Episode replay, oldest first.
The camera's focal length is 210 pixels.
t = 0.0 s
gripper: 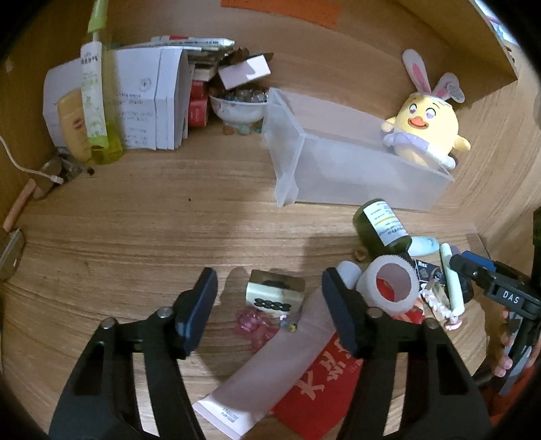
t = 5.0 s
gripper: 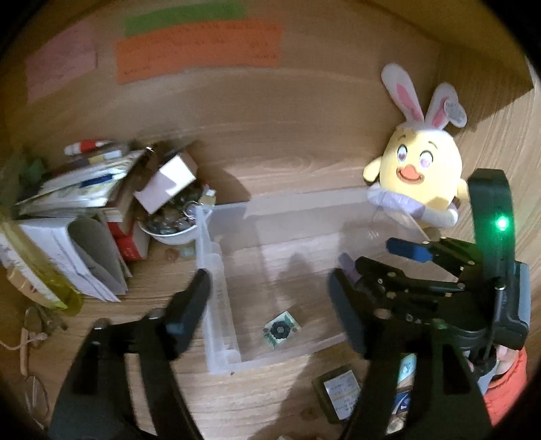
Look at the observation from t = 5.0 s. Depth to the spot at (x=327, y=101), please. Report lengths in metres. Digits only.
0.263

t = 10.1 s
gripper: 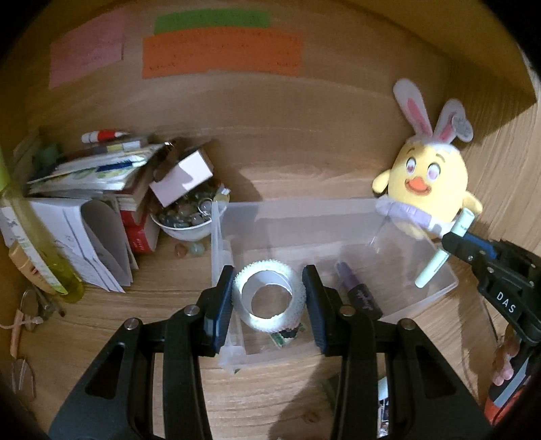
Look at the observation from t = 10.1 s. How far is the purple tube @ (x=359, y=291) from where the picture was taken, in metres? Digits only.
0.205

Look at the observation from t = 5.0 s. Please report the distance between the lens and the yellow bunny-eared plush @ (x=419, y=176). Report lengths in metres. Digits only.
0.245

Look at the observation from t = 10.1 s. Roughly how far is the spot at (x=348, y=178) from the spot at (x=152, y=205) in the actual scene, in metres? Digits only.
0.327

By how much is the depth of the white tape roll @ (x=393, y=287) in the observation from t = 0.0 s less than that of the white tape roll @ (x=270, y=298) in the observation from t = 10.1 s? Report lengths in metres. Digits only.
0.097

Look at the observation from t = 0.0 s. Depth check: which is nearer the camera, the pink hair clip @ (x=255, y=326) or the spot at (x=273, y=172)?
pink hair clip @ (x=255, y=326)

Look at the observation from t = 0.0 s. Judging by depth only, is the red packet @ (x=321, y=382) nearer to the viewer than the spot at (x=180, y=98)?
Yes.

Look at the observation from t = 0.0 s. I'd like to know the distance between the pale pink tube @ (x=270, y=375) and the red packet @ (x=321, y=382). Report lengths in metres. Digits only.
0.034

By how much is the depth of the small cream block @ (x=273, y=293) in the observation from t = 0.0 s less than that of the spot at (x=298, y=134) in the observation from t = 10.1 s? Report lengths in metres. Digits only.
0.176

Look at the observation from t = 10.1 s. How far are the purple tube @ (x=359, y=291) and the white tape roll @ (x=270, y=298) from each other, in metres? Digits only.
0.099

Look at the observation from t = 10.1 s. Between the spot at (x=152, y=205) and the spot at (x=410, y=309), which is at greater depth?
spot at (x=152, y=205)

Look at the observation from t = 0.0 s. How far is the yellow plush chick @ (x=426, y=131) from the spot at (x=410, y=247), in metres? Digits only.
0.272

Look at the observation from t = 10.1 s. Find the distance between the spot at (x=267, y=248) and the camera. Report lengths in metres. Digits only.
0.278

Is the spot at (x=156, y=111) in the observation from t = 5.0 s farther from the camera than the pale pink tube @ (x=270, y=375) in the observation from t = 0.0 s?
Yes.

